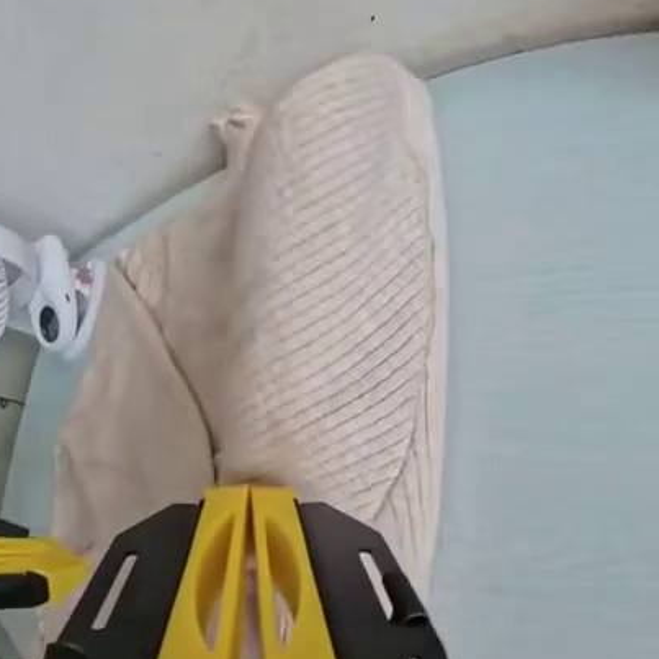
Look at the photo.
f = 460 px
If I'm looking through this camera, how far away is pixel [591, 617]?
A: 18.6 cm
B: 11.3 cm
C: 30.8 cm
B
Distance of pixel [144, 591] from the lens?
A: 12.3 cm
B: 7.0 cm
B
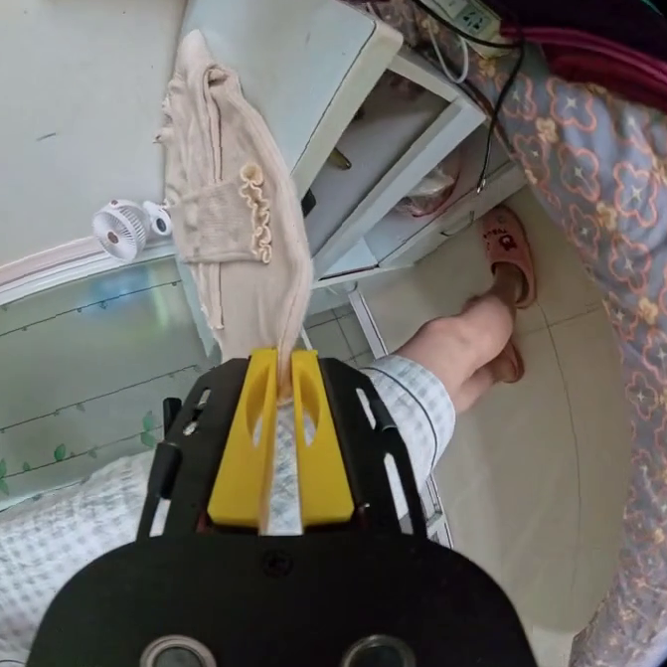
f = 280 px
If I'm looking through this camera, how far away is pixel [55, 265]?
A: 25.2 cm
B: 39.3 cm
C: 61.4 cm
C
Distance of pixel [47, 272] from the lens?
A: 37.3 cm
B: 60.1 cm
B
